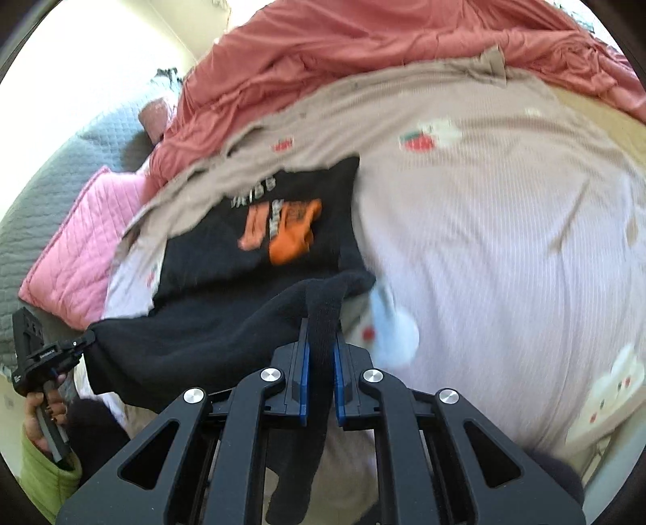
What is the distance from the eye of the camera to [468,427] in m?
0.05

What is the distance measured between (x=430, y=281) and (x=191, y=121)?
80.1 cm

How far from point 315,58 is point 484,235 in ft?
2.00

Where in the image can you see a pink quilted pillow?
(77,250)

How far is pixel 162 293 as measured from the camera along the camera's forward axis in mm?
351

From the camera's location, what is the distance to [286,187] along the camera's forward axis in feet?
1.22

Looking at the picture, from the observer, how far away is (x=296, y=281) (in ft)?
0.85

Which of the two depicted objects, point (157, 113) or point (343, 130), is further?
point (157, 113)

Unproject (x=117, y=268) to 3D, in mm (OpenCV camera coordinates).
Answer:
(-642, 9, 588)

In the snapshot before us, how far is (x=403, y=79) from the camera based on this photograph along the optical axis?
410 millimetres

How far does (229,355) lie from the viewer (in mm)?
173

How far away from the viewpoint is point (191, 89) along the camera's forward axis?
0.56 metres

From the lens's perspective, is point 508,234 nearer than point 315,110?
Yes

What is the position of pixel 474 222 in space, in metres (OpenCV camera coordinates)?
(0.150, -0.042, 0.205)

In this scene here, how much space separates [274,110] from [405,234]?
0.57 meters

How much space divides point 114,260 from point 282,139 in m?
0.64

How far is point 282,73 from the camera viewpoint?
51.0 cm

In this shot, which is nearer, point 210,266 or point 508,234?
point 508,234
